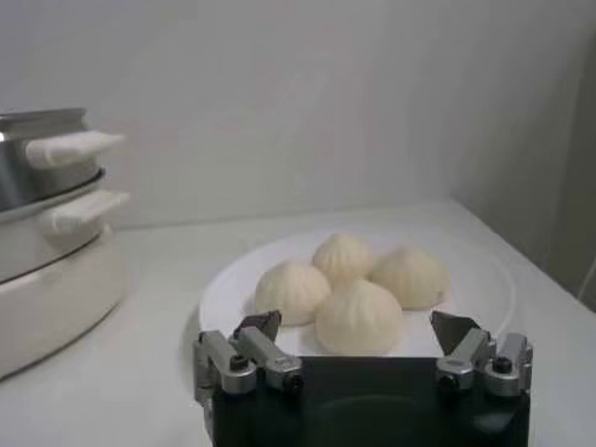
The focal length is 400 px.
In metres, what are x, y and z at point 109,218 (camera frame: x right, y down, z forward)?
(-0.338, -0.010, 0.755)

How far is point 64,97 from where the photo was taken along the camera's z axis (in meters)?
0.693

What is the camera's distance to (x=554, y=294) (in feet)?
1.276

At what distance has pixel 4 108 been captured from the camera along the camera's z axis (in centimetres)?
70.2

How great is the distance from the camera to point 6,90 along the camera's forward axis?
2.274ft

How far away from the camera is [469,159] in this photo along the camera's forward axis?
2.349ft

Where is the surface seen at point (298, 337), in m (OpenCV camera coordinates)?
(0.001, 0.106, 0.373)

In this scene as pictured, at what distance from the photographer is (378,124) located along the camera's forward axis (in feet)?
2.285

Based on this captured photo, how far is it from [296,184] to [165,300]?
0.331 metres

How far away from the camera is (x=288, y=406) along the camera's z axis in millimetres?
136

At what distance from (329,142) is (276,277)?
373 mm

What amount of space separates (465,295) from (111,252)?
0.396 m

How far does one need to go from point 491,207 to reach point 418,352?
523 mm

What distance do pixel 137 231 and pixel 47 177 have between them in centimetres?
37.6

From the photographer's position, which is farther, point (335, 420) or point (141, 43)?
point (141, 43)

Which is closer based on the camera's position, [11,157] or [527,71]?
[11,157]

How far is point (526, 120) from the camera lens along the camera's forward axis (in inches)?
27.24

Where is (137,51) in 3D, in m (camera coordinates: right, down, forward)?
(-0.255, -0.275, 0.665)

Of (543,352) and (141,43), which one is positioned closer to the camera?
(543,352)

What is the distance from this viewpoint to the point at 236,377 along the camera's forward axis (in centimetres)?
14.2

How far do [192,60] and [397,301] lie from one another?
530 mm

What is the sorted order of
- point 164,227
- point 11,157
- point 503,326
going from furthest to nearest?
point 164,227 > point 11,157 > point 503,326

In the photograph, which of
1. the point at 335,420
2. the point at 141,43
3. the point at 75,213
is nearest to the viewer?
the point at 335,420
